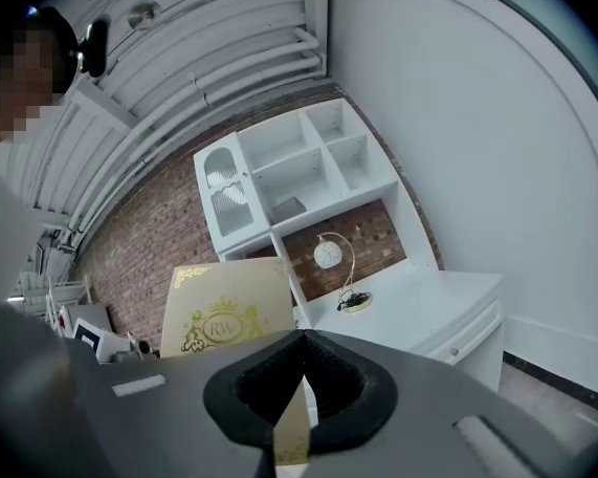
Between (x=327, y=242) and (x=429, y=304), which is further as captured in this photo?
(x=327, y=242)

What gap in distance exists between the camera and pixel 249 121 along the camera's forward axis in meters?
1.23

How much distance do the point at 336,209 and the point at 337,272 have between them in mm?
402

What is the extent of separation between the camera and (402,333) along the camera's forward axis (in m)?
0.39

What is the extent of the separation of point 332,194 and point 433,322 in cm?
81.4

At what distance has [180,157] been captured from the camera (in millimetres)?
1273

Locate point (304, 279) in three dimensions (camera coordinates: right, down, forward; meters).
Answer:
(0.033, 0.259, 0.995)

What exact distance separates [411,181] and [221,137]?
5.335 feet

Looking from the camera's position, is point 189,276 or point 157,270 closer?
point 189,276

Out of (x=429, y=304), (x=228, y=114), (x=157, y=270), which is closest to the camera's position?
(x=429, y=304)

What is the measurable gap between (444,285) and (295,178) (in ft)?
3.23

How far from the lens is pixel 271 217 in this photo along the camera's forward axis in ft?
2.62

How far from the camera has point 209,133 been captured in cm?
126.9

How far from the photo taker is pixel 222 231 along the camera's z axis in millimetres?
763

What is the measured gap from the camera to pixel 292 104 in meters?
1.22

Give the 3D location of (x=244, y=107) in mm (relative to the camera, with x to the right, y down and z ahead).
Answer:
(-531, -1276, 1263)

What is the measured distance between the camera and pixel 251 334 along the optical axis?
146 millimetres

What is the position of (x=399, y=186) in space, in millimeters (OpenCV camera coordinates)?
(523, -283, 729)

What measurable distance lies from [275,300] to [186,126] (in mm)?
1792

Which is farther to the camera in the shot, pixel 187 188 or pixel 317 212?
pixel 187 188

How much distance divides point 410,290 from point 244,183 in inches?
37.66

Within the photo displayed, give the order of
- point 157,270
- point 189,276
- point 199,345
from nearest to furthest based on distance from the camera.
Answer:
point 199,345, point 189,276, point 157,270

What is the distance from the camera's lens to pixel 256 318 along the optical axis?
0.513ft
